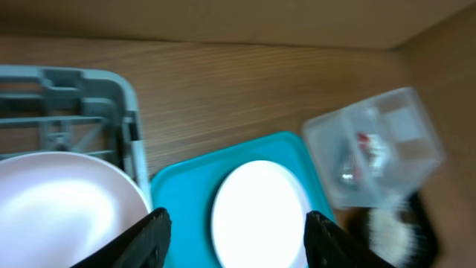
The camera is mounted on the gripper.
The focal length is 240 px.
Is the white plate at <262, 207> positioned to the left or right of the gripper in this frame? right
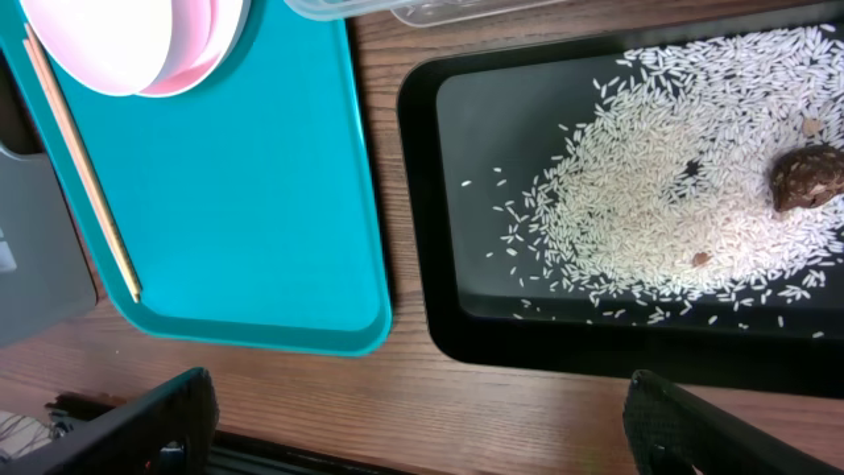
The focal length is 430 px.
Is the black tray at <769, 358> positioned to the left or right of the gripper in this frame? right
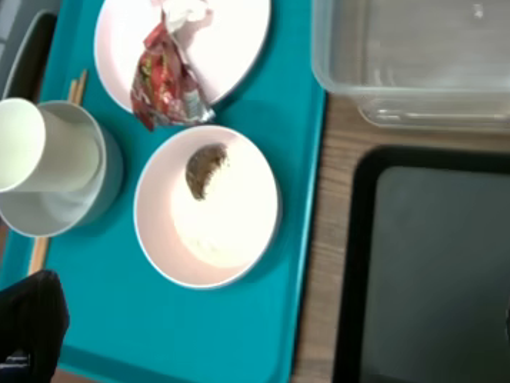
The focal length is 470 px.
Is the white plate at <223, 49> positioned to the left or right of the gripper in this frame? left
